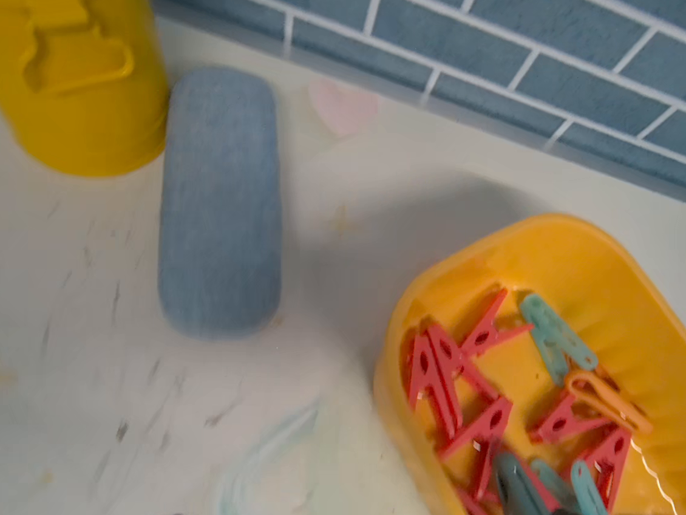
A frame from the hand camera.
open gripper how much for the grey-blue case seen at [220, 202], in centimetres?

Just about 6.1 centimetres.

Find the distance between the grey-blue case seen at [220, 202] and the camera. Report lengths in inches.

Maybe 8.3 inches.

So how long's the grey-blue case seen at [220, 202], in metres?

About 0.154 metres.

